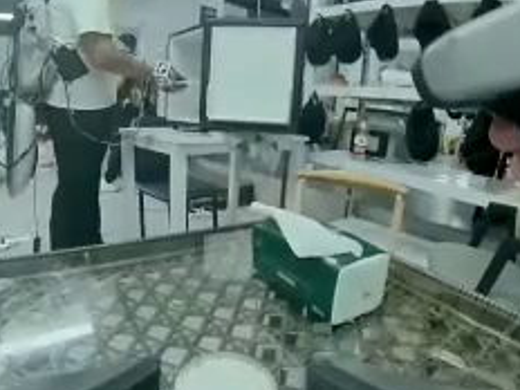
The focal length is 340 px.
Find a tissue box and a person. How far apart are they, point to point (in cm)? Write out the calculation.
Tissue box: at (321, 267), depth: about 35.2 cm
Person: at (81, 115), depth: about 126.1 cm
Gap in the image plane: about 81.9 cm
Depth gap = 126.1 - 35.2 = 90.9 cm
Total distance = sqrt(gap in the image plane^2 + depth gap^2) = sqrt(81.9^2 + 90.9^2) = 122.4 cm
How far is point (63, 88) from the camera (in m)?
1.205
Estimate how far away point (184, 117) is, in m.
1.575
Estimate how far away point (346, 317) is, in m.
0.358
